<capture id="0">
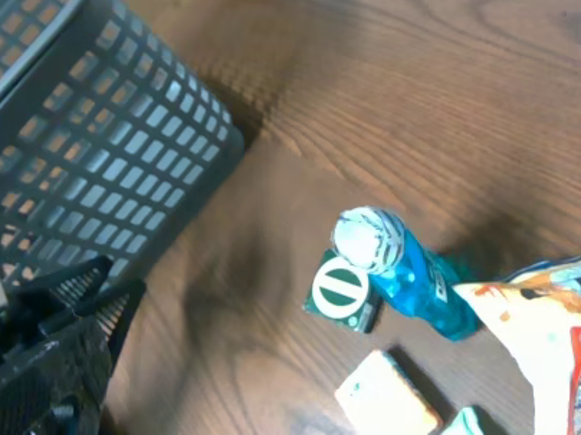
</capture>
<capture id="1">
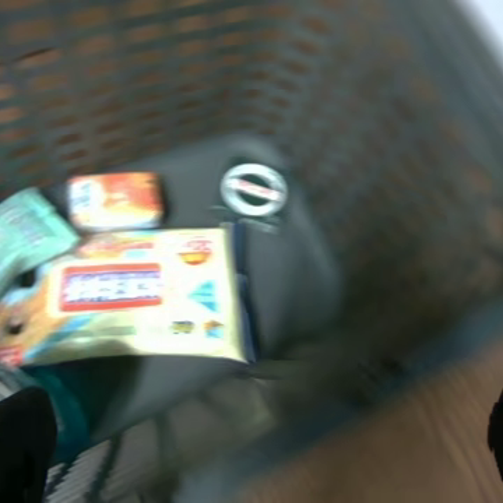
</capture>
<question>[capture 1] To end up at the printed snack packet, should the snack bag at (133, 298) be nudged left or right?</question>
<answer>left</answer>
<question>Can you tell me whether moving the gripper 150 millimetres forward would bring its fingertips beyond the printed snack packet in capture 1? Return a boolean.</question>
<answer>false</answer>
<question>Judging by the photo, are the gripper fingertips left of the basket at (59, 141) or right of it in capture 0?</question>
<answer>right</answer>
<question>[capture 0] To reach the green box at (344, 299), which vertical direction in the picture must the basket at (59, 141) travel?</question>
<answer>down</answer>
